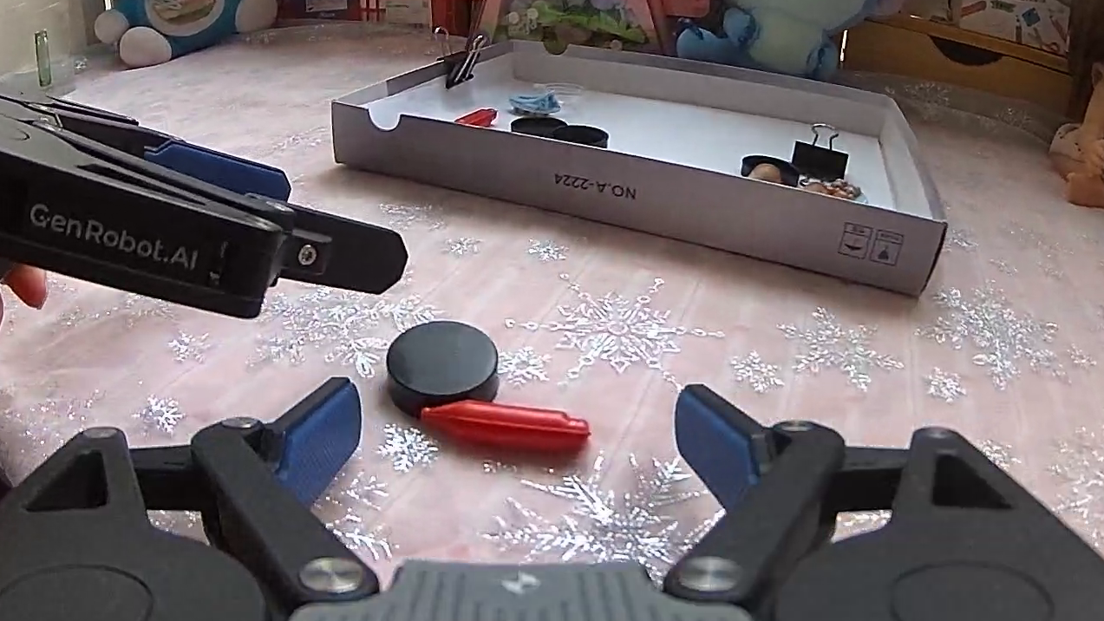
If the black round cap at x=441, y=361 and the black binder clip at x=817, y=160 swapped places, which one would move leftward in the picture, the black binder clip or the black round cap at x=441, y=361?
the black binder clip
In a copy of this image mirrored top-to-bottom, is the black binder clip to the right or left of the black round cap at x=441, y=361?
right
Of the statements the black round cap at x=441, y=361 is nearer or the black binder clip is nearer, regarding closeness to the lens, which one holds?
the black round cap is nearer
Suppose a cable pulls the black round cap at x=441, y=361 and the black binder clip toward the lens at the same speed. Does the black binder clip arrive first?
no
